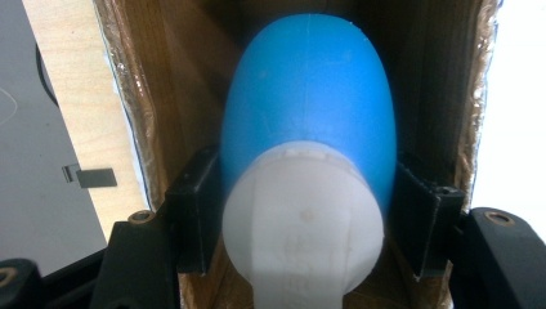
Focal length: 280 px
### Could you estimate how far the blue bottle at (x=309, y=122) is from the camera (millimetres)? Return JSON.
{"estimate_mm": 72}

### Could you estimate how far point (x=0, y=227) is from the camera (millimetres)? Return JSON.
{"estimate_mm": 1230}

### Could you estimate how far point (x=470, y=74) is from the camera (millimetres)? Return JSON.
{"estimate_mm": 76}

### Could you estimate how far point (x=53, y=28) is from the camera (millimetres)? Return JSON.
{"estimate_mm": 260}

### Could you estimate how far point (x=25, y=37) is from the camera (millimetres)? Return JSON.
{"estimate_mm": 947}

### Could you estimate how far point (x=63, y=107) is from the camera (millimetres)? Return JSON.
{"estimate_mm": 287}

